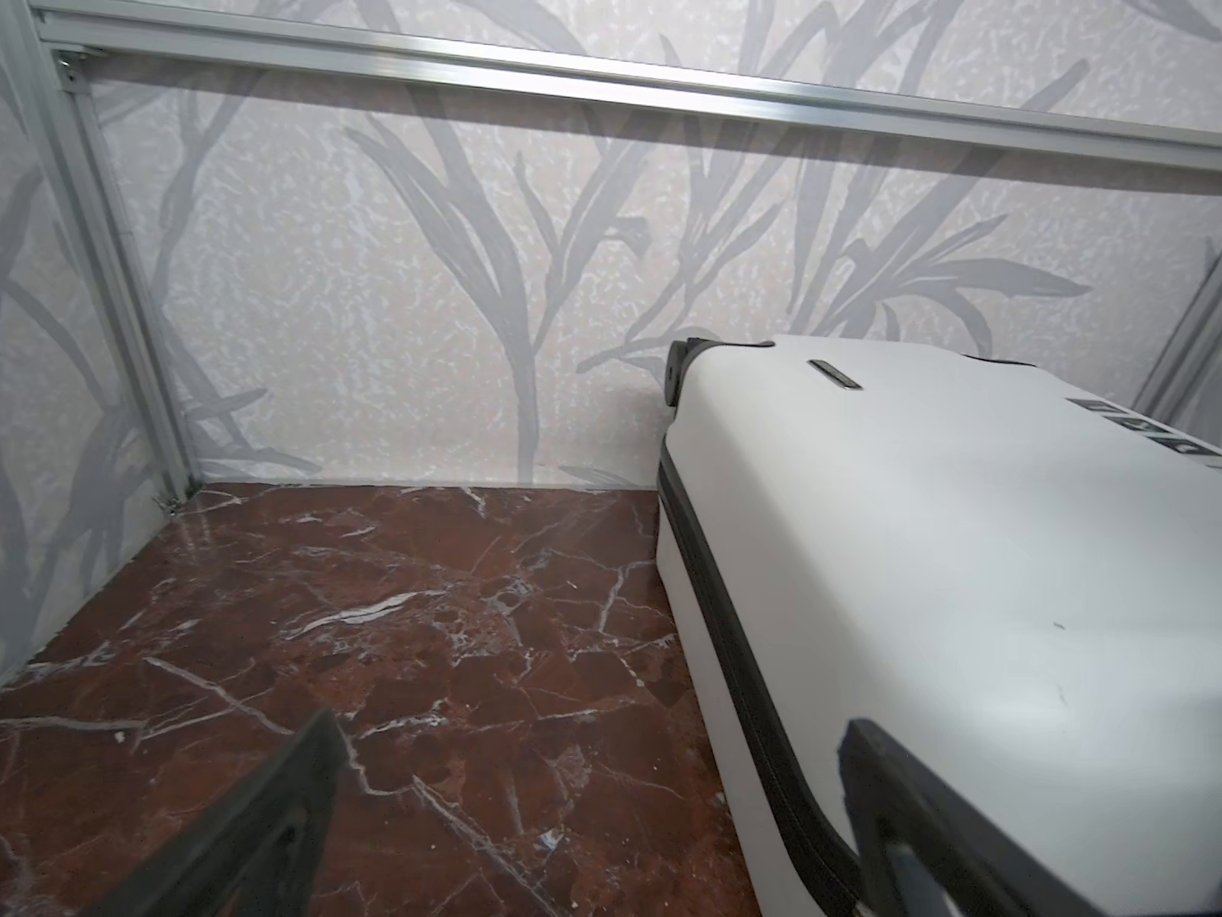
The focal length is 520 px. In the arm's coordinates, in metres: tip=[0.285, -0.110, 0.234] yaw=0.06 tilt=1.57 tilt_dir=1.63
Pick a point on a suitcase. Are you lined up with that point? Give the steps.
Suitcase: at (971, 556)
Spot straight below the gripper: below the picture
Error right in the picture ≈ 0.147 m
Error up in the picture ≈ 0.093 m
Picture right, in the arm's axes = (cos(yaw), sin(yaw)) = (cos(0.06), sin(0.06)) = (0.998, 0.060)
Picture up, in the arm's axes = (-sin(yaw), cos(yaw)) = (-0.060, 0.998)
Move = error right * picture right + error up * picture up = 0.147 * (0.998, 0.060) + 0.093 * (-0.060, 0.998) = (0.141, 0.102) m
Target = tip + move = (0.285, -0.110) + (0.141, 0.102) = (0.426, -0.008) m
Length of the move = sqrt(0.141^2 + 0.102^2) = 0.174 m
Lined up (within 0.02 m)? 0.174 >= 0.02, so no
